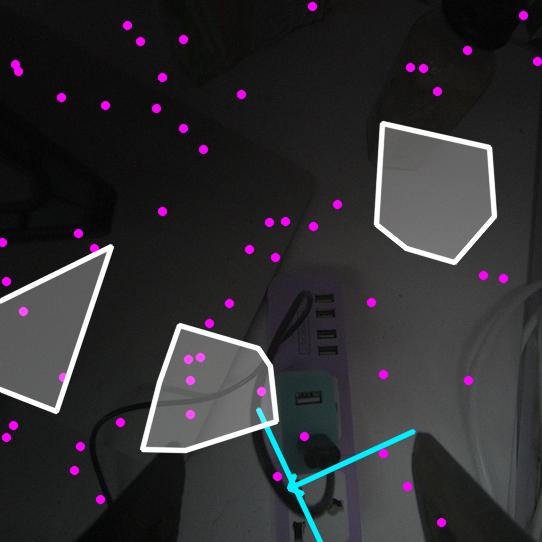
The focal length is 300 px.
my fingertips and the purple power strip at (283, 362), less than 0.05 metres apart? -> no
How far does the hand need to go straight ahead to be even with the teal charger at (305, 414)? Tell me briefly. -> Estimated 0.053 metres.
